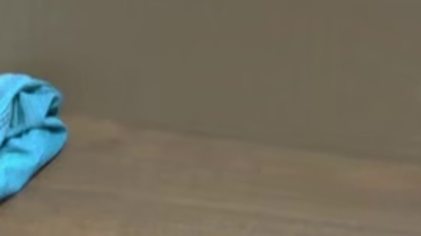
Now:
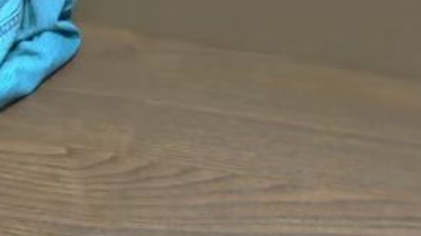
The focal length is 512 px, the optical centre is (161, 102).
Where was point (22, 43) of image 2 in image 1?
[11, 140]
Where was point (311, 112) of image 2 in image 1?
[289, 200]
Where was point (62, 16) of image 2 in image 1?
[49, 113]
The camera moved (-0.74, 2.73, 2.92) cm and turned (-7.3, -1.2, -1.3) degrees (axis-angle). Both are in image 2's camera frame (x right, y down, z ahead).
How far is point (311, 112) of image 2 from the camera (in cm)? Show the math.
Same point in image 1: (289, 200)
Lens distortion: small
With the camera's turn undone = (289, 200) rotated by (7.3, 1.2, 1.3) degrees = (297, 137)
Shift in y = 137 − 112 = 25 px
Pixels from centre = 137 − 102 = 35 px
Depth = (focal length × move down − pixels from centre × move ahead) ÷ shift = (512 × 2.73 − 35 × 2.92) ÷ 25 = (1397.76 − 102.2) ÷ 25 = 1295.56 ÷ 25 = 51.8 cm
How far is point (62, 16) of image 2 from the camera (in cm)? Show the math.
Same point in image 1: (49, 113)
Lens distortion: small
With the camera's turn undone = (49, 113) rotated by (7.3, 1.2, 1.3) degrees = (60, 45)
Shift in y = 45 − 16 = 29 px
Pixels from centre = 45 − 102 = -57 px
Depth = (focal length × move down − pixels from centre × move ahead) ÷ shift = (512 × 2.73 − (-57) × 2.92) ÷ 29 = (1397.76 − (-166.44)) ÷ 29 = 1564.2 ÷ 29 = 53.9 cm
